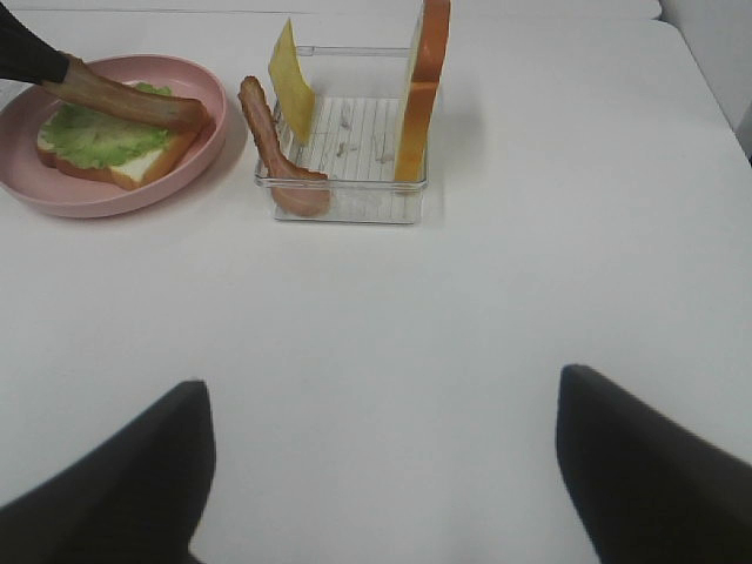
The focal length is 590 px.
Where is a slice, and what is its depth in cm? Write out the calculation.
Pixel: (431, 29)
Edges: (405, 87), (435, 92)
Size in pixels = √((435 − 405)² + (92 − 87)²) = 30 px
Physical size ≈ 2.2 cm
Distance from the camera = focal length × physical size / size in pixels = 590 × 2.2 / 30 = 43.3 cm
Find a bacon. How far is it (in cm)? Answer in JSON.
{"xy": [307, 202], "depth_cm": 46.5}
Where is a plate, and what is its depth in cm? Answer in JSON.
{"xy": [53, 193], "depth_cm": 49.9}
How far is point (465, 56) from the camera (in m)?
0.63
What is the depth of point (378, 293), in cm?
43.3
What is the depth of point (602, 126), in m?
0.55
